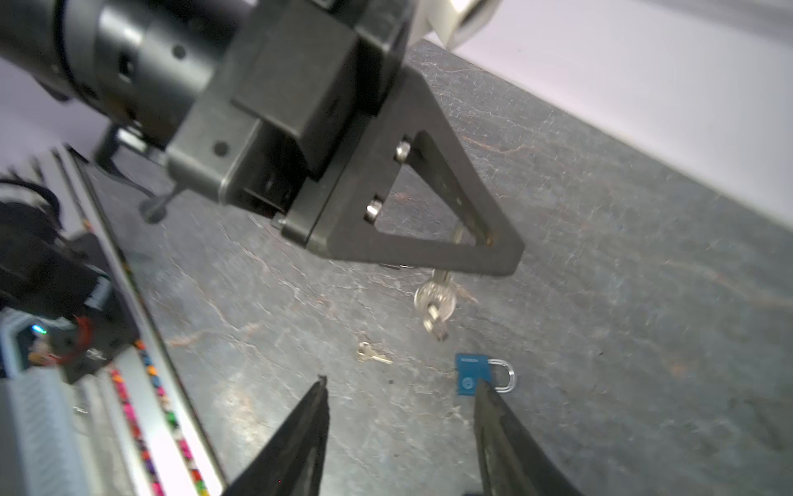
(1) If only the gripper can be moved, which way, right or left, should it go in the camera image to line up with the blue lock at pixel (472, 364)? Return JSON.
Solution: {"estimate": "right"}
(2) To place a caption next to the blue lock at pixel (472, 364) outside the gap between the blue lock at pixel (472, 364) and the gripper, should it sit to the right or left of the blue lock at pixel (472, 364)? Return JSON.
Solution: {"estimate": "right"}
